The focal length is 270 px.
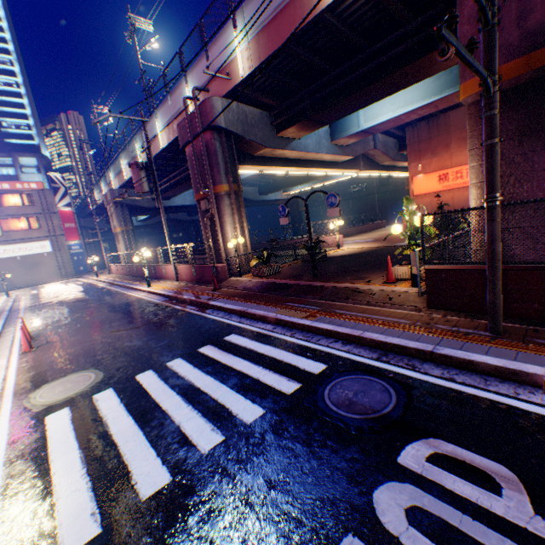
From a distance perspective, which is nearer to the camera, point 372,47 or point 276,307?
point 276,307

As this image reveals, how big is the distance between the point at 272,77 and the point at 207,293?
10.4 metres

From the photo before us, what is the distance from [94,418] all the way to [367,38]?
50.2ft

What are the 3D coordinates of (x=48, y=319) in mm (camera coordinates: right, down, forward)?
(-10645, 2251, 12977)

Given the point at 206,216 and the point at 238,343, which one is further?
the point at 206,216

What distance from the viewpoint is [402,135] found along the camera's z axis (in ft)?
84.7

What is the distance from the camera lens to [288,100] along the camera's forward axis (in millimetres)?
15133

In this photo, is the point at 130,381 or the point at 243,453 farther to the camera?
the point at 130,381

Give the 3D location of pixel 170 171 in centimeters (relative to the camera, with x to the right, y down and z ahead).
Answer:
(-1001, -992, 2680)

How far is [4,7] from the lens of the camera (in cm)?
5234

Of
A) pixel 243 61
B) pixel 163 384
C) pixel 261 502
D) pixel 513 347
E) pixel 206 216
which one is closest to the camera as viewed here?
pixel 261 502

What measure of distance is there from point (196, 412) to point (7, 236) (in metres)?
42.9

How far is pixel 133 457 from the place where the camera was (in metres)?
3.59

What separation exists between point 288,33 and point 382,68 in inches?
163

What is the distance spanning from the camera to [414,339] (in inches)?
204

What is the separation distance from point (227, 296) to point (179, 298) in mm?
2951

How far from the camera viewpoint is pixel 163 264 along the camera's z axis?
18.5m

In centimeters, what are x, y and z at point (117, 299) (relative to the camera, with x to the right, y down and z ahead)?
(-895, 154, 1569)

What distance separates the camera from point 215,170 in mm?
14508

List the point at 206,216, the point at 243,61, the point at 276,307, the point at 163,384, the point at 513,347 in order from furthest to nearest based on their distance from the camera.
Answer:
the point at 206,216 > the point at 243,61 > the point at 276,307 > the point at 163,384 > the point at 513,347

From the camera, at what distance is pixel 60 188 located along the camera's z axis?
37531mm

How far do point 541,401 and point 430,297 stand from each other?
10.2ft

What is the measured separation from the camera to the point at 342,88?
41.8ft
